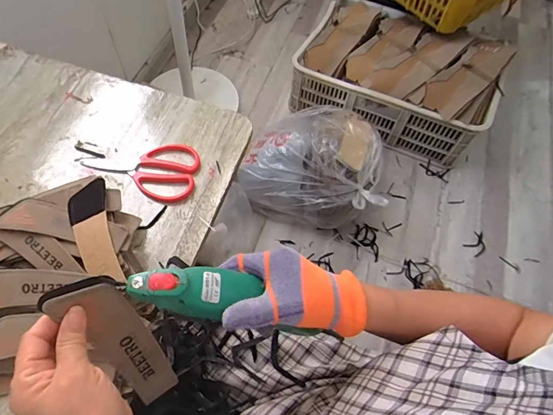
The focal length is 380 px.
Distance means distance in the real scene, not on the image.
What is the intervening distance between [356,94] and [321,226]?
0.435 m

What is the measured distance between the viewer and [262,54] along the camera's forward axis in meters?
1.578

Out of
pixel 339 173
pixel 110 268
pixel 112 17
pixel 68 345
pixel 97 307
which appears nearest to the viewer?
pixel 68 345

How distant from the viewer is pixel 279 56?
1.566 m

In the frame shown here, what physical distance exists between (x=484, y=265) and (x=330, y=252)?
1.447 feet

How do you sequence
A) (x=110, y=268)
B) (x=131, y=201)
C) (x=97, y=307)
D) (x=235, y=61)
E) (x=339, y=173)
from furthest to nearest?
(x=235, y=61) > (x=339, y=173) > (x=131, y=201) > (x=110, y=268) > (x=97, y=307)

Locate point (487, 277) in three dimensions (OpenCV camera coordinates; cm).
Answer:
(59.3, 19.9, 114.9)

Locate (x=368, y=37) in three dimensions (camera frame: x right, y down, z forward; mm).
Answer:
(302, -569, 1314)

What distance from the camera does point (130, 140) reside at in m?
0.624

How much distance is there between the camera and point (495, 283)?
1.141 meters

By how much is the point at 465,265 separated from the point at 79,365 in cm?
112.6

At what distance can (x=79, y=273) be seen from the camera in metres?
0.453

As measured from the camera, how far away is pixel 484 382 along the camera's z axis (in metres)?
0.288

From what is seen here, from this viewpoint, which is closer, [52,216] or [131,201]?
[52,216]

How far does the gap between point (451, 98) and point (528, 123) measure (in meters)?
0.464

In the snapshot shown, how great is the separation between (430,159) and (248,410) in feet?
3.579

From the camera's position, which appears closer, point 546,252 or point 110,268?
point 110,268

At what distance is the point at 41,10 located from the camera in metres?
0.964

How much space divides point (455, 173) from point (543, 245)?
12.71 inches

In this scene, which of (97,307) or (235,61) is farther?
(235,61)

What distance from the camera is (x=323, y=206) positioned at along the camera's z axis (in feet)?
3.459

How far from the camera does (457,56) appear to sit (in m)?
1.229

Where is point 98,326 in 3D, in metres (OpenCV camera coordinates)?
(-0.153, 0.102, 0.317)
